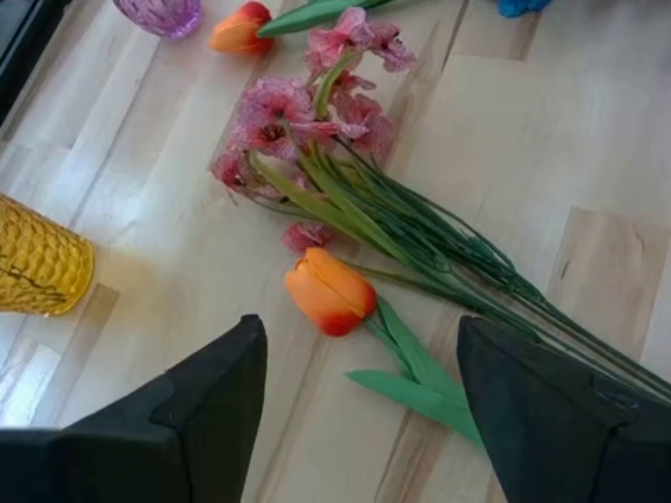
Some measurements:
### Checking: how far is the loose orange bud at 329,291 from my camera right now?
(A) 66 millimetres
(B) 98 millimetres
(C) 219 millimetres
(D) 147 millimetres
C

### I'd like the distance from the camera to the point at 28,377.
(A) 295 millimetres
(B) 465 millimetres
A

### Which has the lower depth value, the point at 534,102 or the point at 434,393?
(A) the point at 434,393
(B) the point at 534,102
A

### How far does the camera sit from the point at 400,190?
(A) 114 millimetres
(B) 237 millimetres
B

### Verify: the point at 474,38 has smaller depth from the camera than the point at 58,194.
(A) No
(B) Yes
B

### Work out how far the point at 160,254 is from the camera's viewpoint.
(A) 57 millimetres
(B) 293 millimetres
(C) 98 millimetres
(D) 170 millimetres
B

